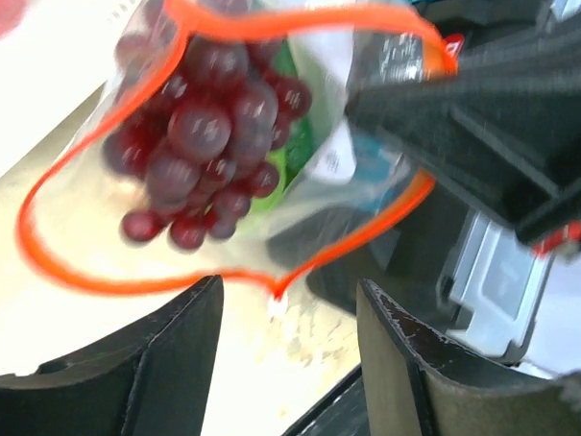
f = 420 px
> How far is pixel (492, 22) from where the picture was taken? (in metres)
0.334 m.
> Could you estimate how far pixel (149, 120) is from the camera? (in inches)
6.6 in.
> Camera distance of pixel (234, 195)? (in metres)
0.208 m.
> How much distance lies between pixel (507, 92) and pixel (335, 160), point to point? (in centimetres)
7.0 cm.
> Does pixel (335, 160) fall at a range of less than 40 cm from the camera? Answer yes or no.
Yes.
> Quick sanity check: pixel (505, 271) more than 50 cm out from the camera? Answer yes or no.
No.
